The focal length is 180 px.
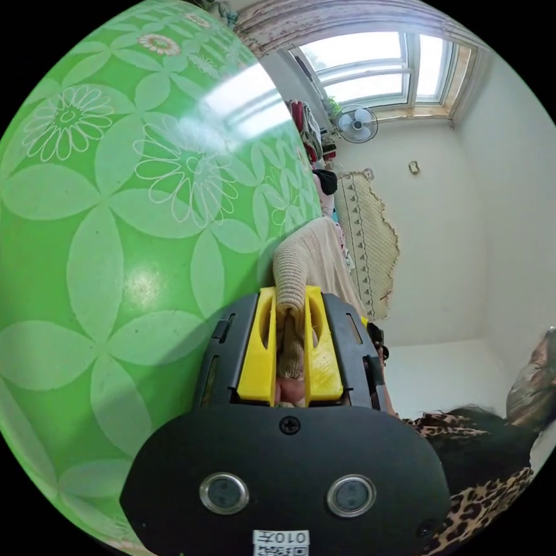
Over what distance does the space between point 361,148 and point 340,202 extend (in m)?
1.202

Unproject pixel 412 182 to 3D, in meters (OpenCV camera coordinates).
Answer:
(2.235, -1.641, 2.280)

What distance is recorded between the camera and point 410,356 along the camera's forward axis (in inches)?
93.05

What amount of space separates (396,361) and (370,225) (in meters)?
2.252

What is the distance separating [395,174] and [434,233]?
1.184m

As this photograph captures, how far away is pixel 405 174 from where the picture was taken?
7.576 feet

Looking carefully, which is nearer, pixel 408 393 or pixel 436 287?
pixel 408 393

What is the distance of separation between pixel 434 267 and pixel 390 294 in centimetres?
89.4

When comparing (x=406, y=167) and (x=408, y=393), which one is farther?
(x=406, y=167)

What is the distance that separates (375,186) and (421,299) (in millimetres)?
2038

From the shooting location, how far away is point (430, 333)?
2.395 m

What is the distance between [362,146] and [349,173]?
66.6cm

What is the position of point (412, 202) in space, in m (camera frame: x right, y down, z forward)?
(2.195, -1.278, 2.331)

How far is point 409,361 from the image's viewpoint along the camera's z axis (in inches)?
88.28

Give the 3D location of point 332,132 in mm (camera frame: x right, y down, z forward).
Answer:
(929, -2576, 2488)

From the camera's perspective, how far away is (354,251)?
2713 mm

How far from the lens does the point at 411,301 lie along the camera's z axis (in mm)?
2496

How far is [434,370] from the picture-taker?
5.969 ft

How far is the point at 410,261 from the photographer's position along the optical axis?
243.9cm

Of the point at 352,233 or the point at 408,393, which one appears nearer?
the point at 408,393

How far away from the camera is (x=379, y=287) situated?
263.2 cm
